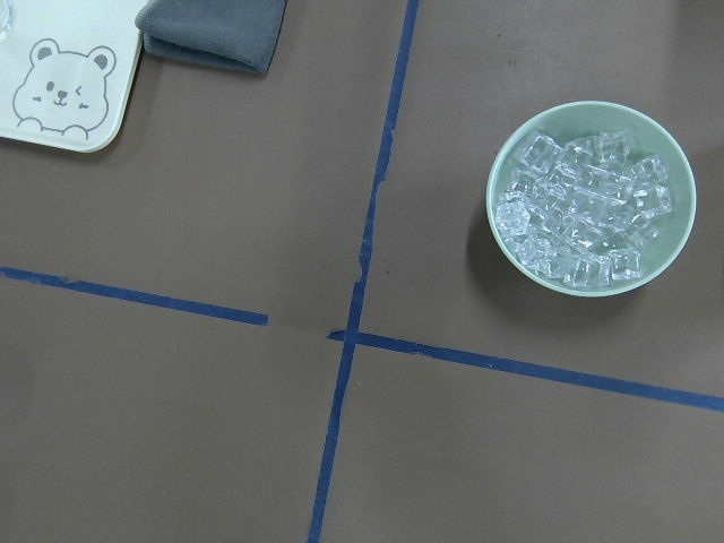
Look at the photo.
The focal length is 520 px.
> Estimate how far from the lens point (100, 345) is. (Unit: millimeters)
I'd estimate 462 mm.
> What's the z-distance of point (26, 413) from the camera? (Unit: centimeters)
Estimated at 46.7 cm.
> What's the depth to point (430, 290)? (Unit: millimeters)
The depth is 423 mm.
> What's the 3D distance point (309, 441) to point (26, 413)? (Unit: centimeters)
Around 26.1 cm.
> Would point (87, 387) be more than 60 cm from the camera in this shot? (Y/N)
N.
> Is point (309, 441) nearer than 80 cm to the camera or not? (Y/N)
Y.
